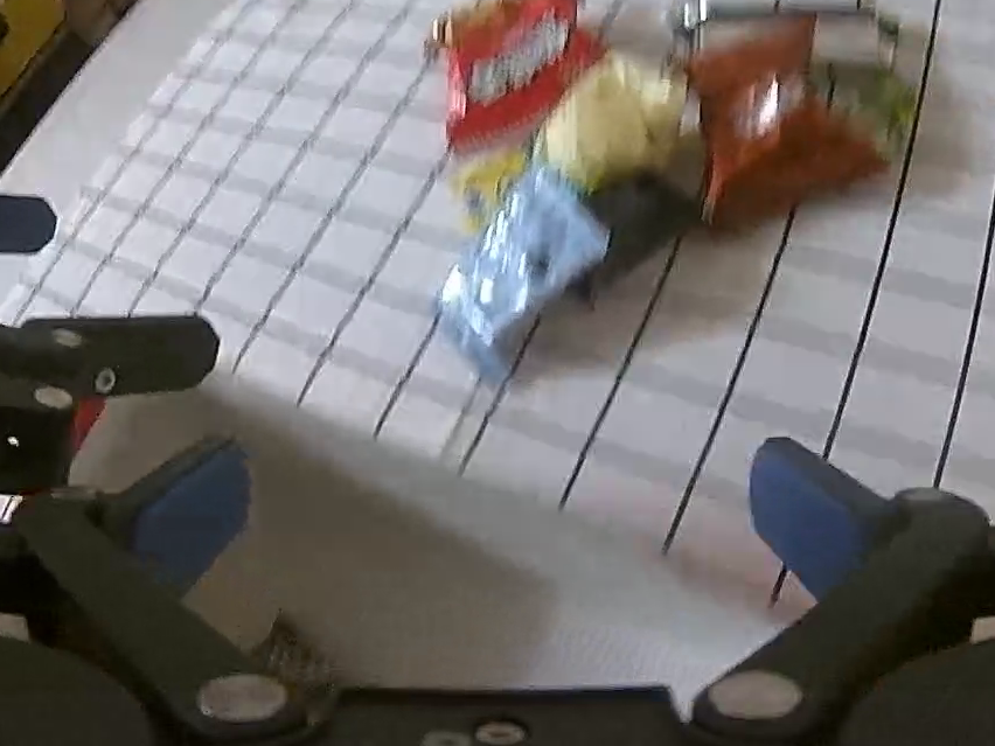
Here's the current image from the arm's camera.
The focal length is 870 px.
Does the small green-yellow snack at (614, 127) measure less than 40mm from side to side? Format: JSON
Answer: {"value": false}
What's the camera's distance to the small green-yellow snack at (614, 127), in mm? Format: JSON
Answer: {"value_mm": 391}
